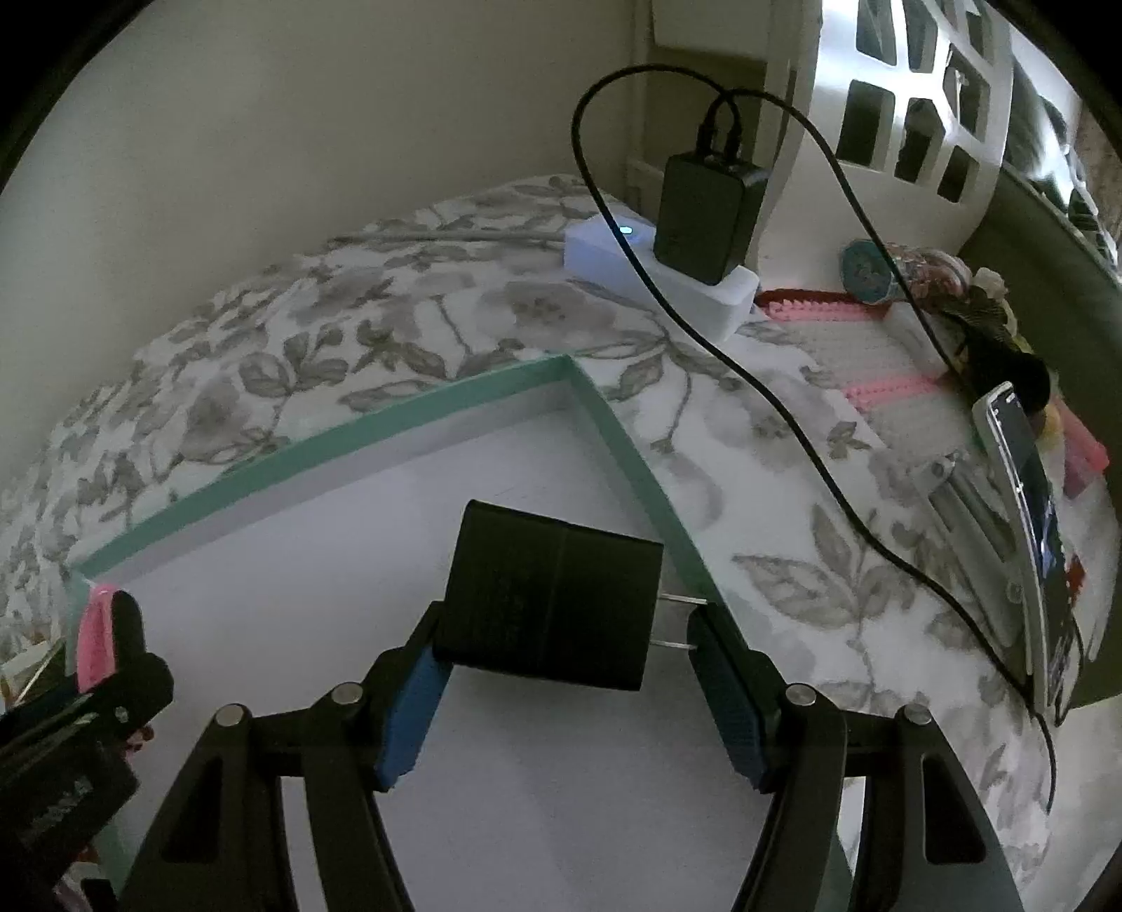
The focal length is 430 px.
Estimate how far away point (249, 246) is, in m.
0.293
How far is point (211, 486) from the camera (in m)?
0.135
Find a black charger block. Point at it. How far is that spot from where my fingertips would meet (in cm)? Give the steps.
Where the fingertips would meet: pixel (571, 613), depth ≈ 12.9 cm
Black charger block: pixel (543, 596), depth ≈ 9.9 cm
Forward = object depth - fingertip depth = 9.9 - 12.9 = -3.0 cm
Right of the fingertips ≈ -0.7 cm
Down from the fingertips ≈ -1.3 cm
Straight-line distance = √(forward² + right² + down²) = √((-3.0)² + (-0.7)² + (-1.3)²) = 3.3 cm
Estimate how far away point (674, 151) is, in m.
0.354
